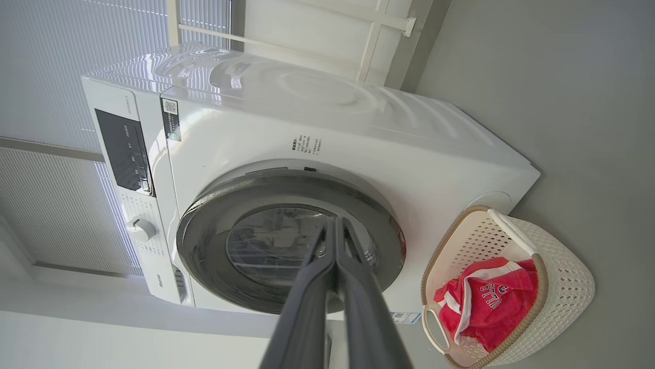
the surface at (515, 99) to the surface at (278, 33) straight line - 108 cm
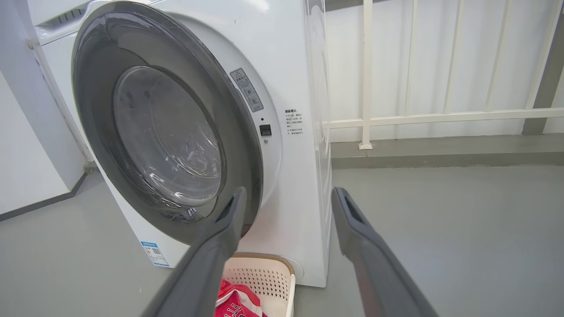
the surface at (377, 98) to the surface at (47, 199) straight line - 238 cm
